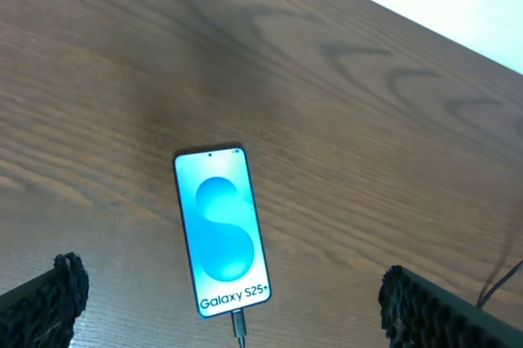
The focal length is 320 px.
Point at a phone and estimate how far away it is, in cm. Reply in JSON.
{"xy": [228, 266], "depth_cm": 30.4}
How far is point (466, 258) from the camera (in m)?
0.41
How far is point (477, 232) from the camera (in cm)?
41.7
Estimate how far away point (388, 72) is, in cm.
41.2
